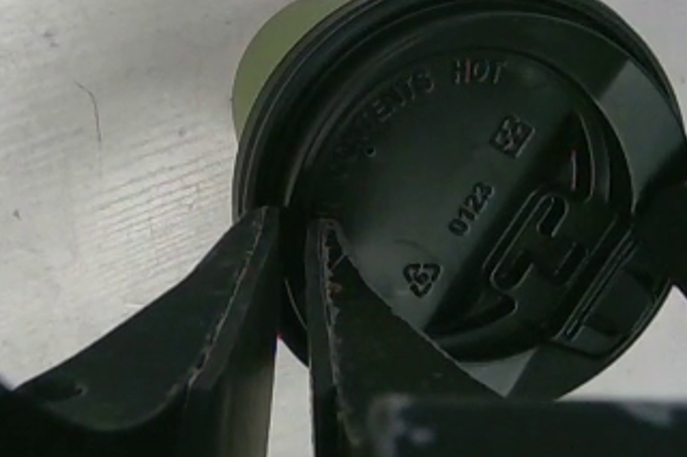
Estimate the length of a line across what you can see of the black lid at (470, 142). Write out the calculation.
Actual size: about 7.5 cm
Edge pixels: (309, 33), (639, 257)
Apparent size = sqrt((639 - 309)^2 + (257 - 33)^2) = 399 px
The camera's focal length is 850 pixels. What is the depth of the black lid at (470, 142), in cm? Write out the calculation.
Depth = focal length * actual size / apparent size = 850 * 7.5 / 399 = 16.0 cm
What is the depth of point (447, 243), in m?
0.156
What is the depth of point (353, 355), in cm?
8.5
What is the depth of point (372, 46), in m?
0.145
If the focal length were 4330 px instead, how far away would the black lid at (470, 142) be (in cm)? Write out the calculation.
Depth = focal length * actual size / apparent size = 4330 * 7.5 / 399 = 81.4 cm
